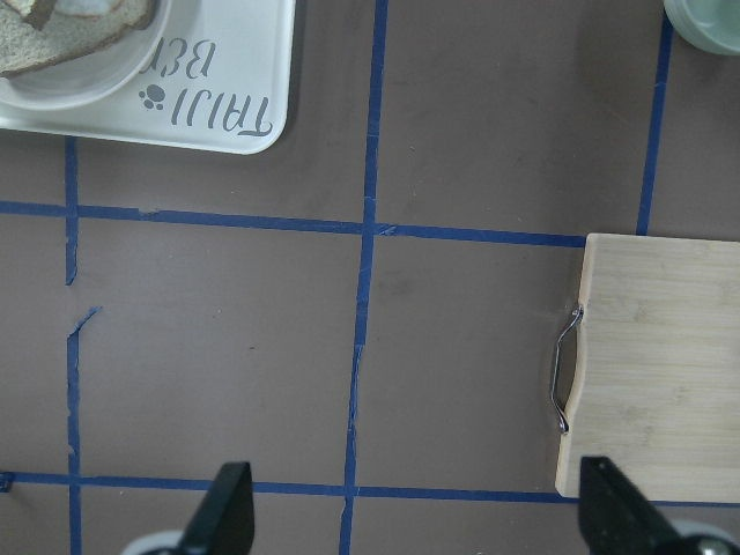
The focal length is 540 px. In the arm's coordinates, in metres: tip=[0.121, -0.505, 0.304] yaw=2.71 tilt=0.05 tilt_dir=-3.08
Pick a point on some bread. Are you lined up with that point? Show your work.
Bread: pixel (71, 37)
Where the gripper would land: (370, 314)
Offset right in the image ~ -0.224 m
Offset up in the image ~ 0.223 m
Image right, in the arm's axes = (cos(yaw), sin(yaw)) = (cos(2.71), sin(2.71)) = (-0.908, 0.418)
Image up, in the arm's axes = (-sin(yaw), cos(yaw)) = (-0.418, -0.908)
Move = offset right * image right + offset up * image up = -0.224 * (-0.908, 0.418) + 0.223 * (-0.418, -0.908) = (0.110, -0.296) m
Target = tip + move = (0.121, -0.505) + (0.110, -0.296) = (0.231, -0.801) m
Distance to move = sqrt(0.110**2 + (-0.296)**2) = 0.316 m
Lined up (within 0.02 m)? 0.316 >= 0.02, so no
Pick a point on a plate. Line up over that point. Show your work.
Plate: pixel (73, 83)
Where the gripper would land: (370, 314)
Offset right in the image ~ -0.234 m
Offset up in the image ~ 0.195 m
Image right, in the arm's axes = (cos(yaw), sin(yaw)) = (cos(2.71), sin(2.71)) = (-0.908, 0.418)
Image up, in the arm's axes = (-sin(yaw), cos(yaw)) = (-0.418, -0.908)
Move = offset right * image right + offset up * image up = -0.234 * (-0.908, 0.418) + 0.195 * (-0.418, -0.908) = (0.131, -0.275) m
Target = tip + move = (0.121, -0.505) + (0.131, -0.275) = (0.252, -0.780) m
Distance to move = sqrt(0.131**2 + (-0.275)**2) = 0.305 m
Lined up before the move (within 0.02 m)? 0.305 >= 0.02, so no
